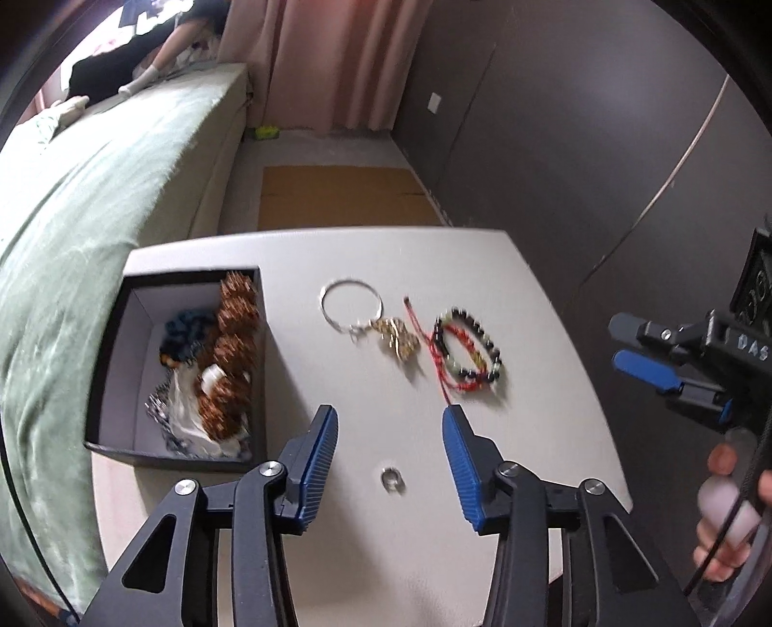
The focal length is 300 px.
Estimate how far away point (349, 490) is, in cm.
16.3
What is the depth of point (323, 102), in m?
1.10
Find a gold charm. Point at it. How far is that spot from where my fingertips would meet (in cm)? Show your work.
Where the fingertips would meet: at (387, 412), depth ≈ 13.1 cm
Gold charm: at (392, 329), depth ≈ 22.7 cm
Ahead = object depth - fingertip depth = 22.7 - 13.1 = 9.6 cm
Right of the fingertips ≈ 0.4 cm
Down from the fingertips ≈ -3.9 cm
Distance = √(ahead² + right² + down²) = √(9.6² + 0.4² + (-3.9)²) = 10.4 cm
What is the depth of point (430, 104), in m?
1.00
